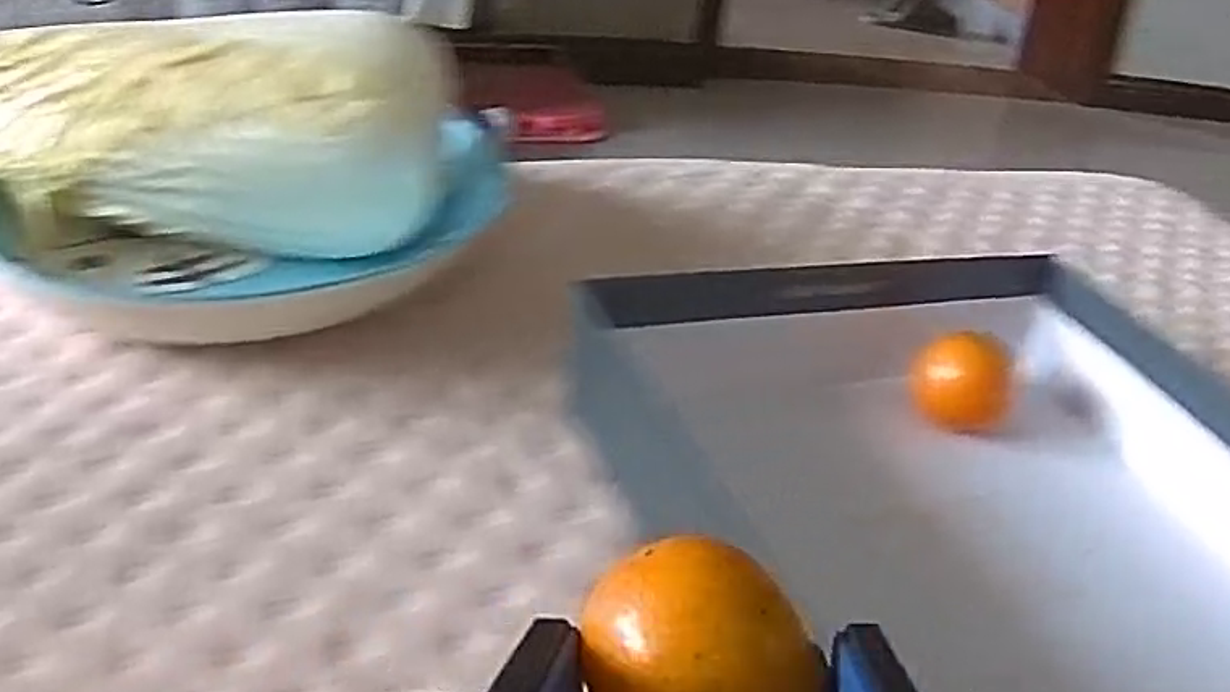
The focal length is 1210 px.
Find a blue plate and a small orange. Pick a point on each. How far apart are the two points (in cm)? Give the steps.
Blue plate: at (225, 312), depth ~ 32.7 cm
Small orange: at (962, 380), depth ~ 35.2 cm
Offset across the image ~ 21.4 cm
Depth offset = 35.2 - 32.7 = 2.5 cm
Distance = sqrt(offset across the image**2 + depth offset**2) = sqrt(21.4**2 + 2.5**2) = 21.5 cm
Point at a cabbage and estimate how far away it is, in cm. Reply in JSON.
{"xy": [193, 151], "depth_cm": 35.5}
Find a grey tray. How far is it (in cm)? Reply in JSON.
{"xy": [808, 291], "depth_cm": 36.6}
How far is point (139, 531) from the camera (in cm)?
27.6
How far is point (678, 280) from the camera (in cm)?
34.6
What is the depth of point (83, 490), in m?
0.284
